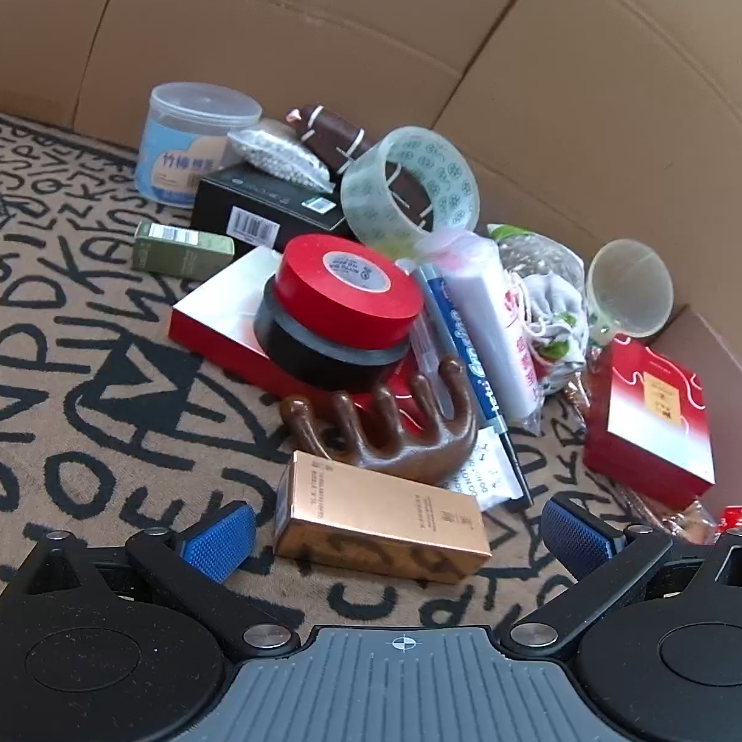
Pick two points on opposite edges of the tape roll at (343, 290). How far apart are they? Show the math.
True size ≈ 6.7 cm
Edges: (282, 260), (410, 325)
Size in pixels = √((410 - 282)² + (325 - 260)²) = 144 px
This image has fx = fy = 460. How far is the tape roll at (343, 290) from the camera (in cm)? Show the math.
Distance from the camera = focal length × true size / size in pixels = 460 × 6.7 / 144 = 21.4 cm
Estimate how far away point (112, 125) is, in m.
0.309
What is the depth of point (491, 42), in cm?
29.2
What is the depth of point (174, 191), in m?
0.289
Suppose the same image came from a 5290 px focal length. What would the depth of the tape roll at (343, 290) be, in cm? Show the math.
Distance from the camera = focal length × true size / size in pixels = 5290 × 6.7 / 144 = 246.1 cm
